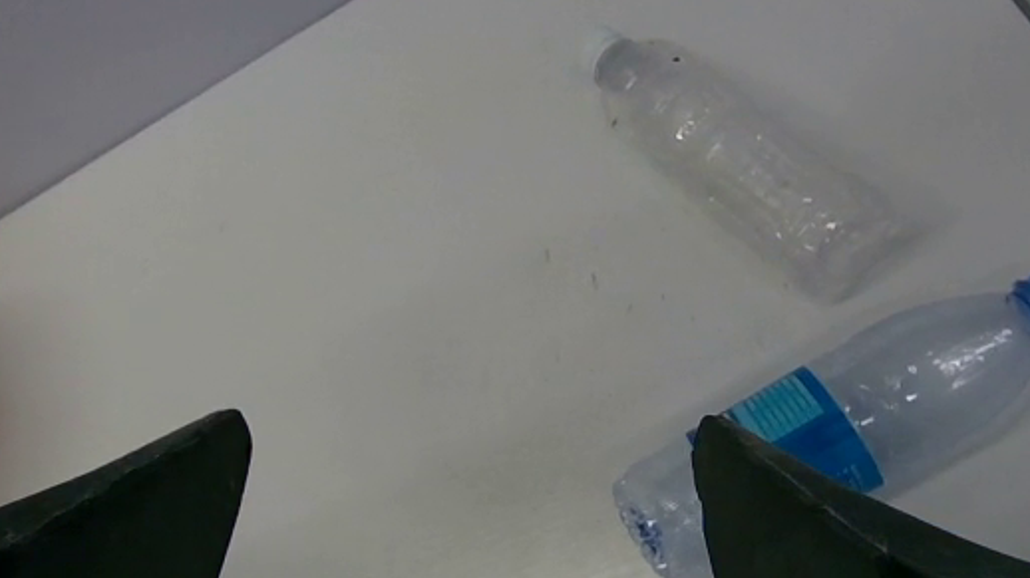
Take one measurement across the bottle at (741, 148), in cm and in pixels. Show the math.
Real size ≈ 5.5 cm
Edge pixels: (700, 199), (766, 120)
Size in the image = √((766 − 700)² + (199 − 120)²) = 103 px
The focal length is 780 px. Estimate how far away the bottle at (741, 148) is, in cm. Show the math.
Depth = focal length × real size ÷ size in the image = 780 × 5.5 ÷ 103 = 41.7 cm
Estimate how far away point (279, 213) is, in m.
0.579
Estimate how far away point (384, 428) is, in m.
0.488
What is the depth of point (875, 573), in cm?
7.8
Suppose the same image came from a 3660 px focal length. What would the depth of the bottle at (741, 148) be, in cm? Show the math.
Depth = focal length × real size ÷ size in the image = 3660 × 5.5 ÷ 103 = 195.4 cm
